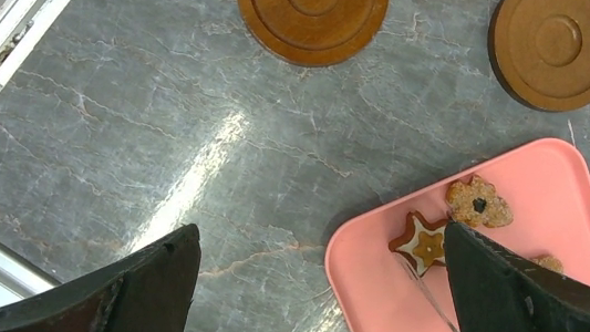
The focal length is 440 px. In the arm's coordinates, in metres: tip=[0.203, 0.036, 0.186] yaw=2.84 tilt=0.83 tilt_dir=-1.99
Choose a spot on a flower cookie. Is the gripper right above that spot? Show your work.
Flower cookie: at (476, 205)
Spot straight below the gripper: (291, 196)
Offset right in the image ~ 0.141 m
Offset up in the image ~ -0.008 m
Image right, in the arm's axes = (cos(yaw), sin(yaw)) = (cos(2.84), sin(2.84)) = (-0.955, 0.297)
Image up, in the arm's axes = (-sin(yaw), cos(yaw)) = (-0.297, -0.955)
Move = offset right * image right + offset up * image up = 0.141 * (-0.955, 0.297) + (-0.008) * (-0.297, -0.955) = (-0.132, 0.050) m
Target = tip + move = (0.203, 0.036) + (-0.132, 0.050) = (0.071, 0.086) m
Length of the move = sqrt((-0.132)**2 + 0.050**2) = 0.141 m
Lined up (within 0.02 m)? 0.141 >= 0.02, so no
